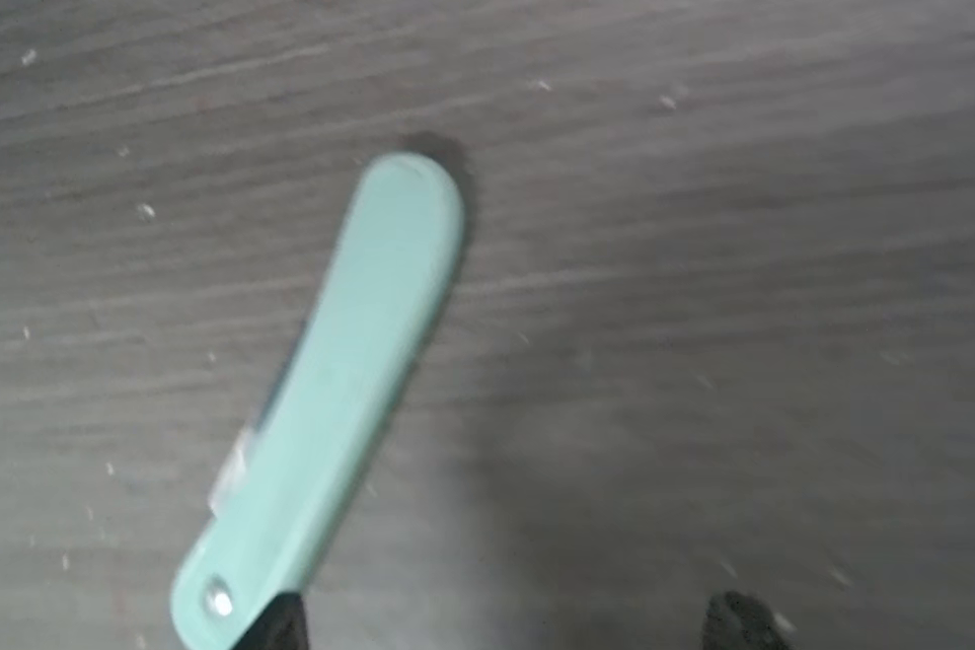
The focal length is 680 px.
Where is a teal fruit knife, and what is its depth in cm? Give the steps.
Pixel: (291, 474)
Edges: (273, 391), (375, 440)
Span in the image = √((375 − 273)² + (440 − 391)²) = 113 px
Actual span ≈ 2.2 cm
Depth = focal length × actual span ÷ span in the image = 680 × 2.2 ÷ 113 = 13.2 cm
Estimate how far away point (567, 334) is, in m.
0.124
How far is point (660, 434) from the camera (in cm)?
11.8
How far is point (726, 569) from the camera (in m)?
0.113
